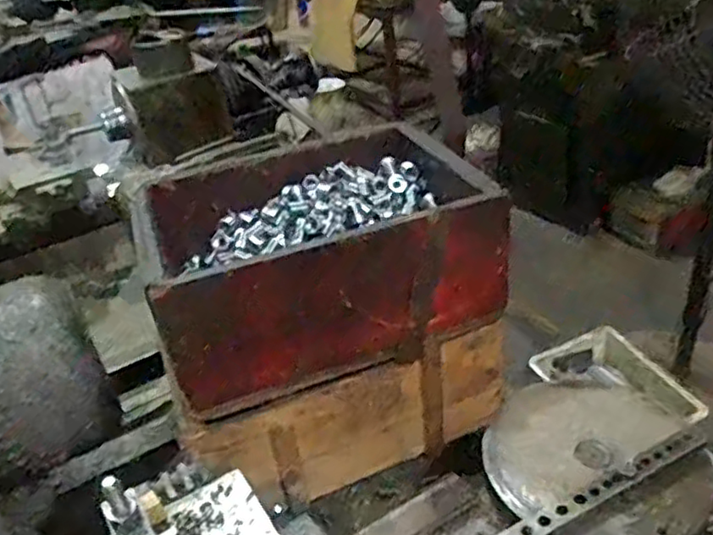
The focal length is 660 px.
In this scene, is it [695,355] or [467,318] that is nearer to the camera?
[467,318]

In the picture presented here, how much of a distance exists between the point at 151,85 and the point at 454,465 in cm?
89.7

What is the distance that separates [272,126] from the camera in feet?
4.468

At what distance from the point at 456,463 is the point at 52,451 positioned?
418 millimetres

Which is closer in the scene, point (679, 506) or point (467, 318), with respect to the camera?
point (679, 506)

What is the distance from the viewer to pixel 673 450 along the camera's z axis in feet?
1.850

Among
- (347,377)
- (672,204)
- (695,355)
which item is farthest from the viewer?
(672,204)

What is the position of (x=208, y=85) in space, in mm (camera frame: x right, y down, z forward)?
(-286, -352, 1284)

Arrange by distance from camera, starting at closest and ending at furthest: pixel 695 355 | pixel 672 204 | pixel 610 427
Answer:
1. pixel 610 427
2. pixel 695 355
3. pixel 672 204

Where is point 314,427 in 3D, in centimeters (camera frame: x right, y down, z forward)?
(-4.4, 16.7, 69.2)

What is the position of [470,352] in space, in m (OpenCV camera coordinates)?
(0.125, 0.094, 0.729)

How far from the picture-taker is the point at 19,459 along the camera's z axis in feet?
2.012

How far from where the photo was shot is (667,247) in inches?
94.80

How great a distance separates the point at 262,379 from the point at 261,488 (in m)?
0.143

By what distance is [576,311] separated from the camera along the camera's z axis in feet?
7.102

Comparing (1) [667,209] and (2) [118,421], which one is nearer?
(2) [118,421]

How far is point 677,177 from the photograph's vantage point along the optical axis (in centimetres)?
241.0

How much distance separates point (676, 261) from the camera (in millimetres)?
2273

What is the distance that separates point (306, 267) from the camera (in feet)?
1.966

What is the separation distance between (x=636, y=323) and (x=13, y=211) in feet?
6.046

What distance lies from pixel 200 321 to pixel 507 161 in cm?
243.1

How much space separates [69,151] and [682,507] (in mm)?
1131

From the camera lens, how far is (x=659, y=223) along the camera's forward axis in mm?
2358
